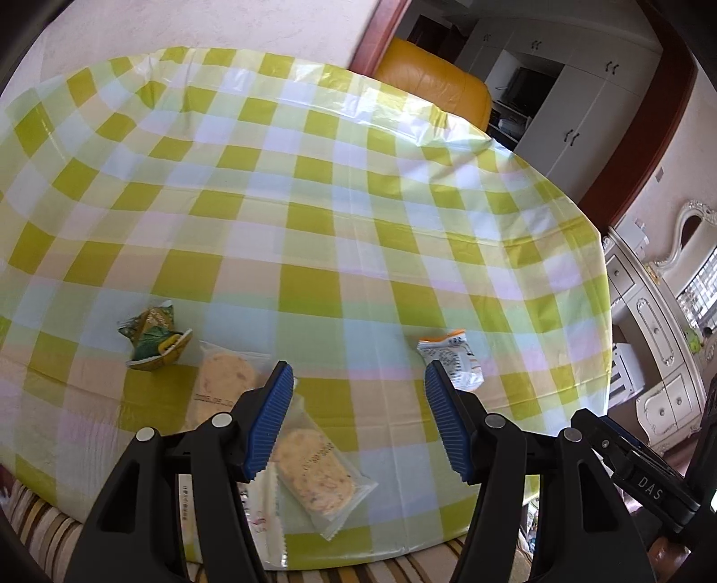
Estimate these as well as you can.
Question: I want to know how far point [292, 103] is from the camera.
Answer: About 38.0 centimeters from the camera.

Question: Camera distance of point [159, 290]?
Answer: 18.7 centimeters, roughly.

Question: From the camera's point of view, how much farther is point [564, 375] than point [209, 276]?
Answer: Something like 8.7 centimeters.

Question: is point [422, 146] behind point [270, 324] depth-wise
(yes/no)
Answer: Yes

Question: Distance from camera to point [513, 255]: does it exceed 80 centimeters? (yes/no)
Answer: No

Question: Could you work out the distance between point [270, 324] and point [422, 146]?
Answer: approx 45.8 centimeters

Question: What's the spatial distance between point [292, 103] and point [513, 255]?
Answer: Best guess: 45.3 centimeters.

